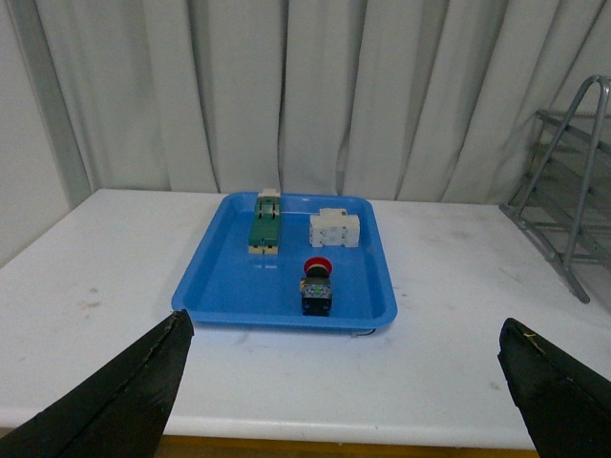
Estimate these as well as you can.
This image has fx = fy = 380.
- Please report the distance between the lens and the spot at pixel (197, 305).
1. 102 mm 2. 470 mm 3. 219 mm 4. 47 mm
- 2
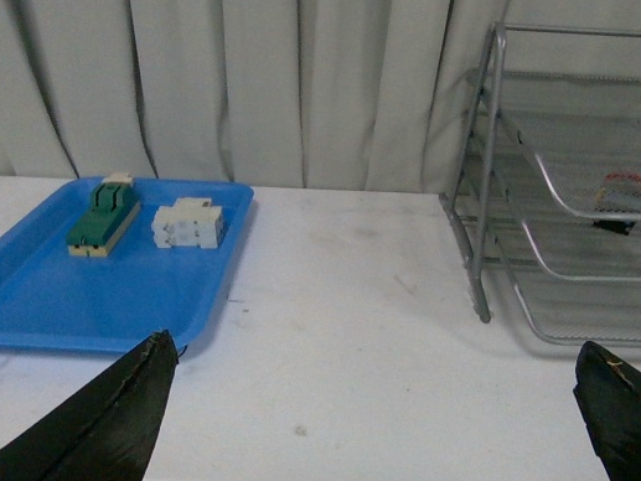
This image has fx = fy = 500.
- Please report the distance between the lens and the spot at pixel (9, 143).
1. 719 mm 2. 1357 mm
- 1
